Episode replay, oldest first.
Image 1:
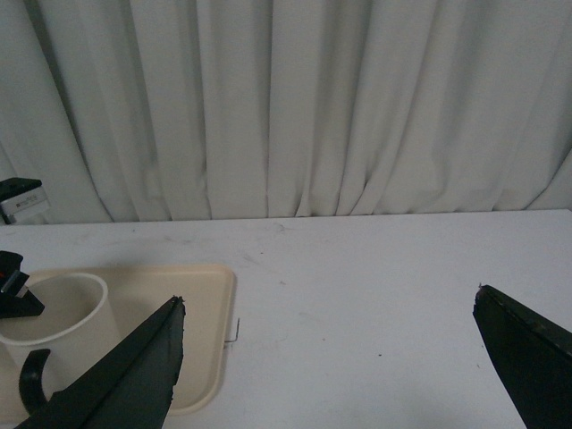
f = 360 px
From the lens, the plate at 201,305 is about 0.462 m away.
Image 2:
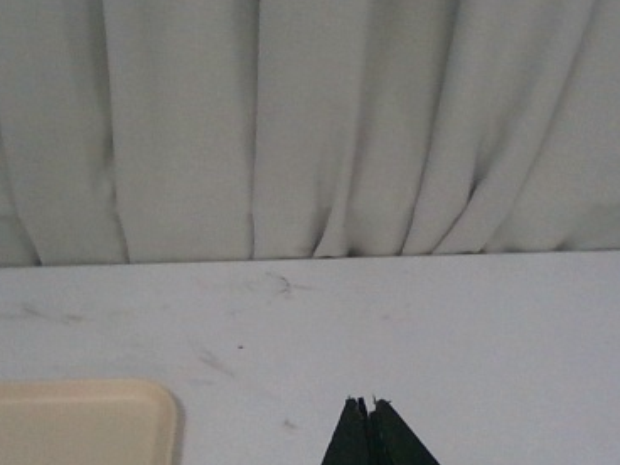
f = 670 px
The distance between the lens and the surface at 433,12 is 0.438 m.
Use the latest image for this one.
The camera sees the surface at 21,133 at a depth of 0.448 m.
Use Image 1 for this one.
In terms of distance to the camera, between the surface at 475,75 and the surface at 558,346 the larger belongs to the surface at 475,75.
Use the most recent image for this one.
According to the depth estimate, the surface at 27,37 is 0.406 m from the camera.
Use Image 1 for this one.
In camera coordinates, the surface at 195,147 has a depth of 0.546 m.
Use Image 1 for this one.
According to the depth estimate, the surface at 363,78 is 0.489 m from the camera.
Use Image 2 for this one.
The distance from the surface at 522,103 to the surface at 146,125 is 0.256 m.
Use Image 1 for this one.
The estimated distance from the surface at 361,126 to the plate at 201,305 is 0.340 m.
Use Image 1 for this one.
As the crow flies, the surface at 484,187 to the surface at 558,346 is 0.618 m.
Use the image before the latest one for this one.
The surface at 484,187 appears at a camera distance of 0.613 m.
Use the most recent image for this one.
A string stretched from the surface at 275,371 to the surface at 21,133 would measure 0.235 m.
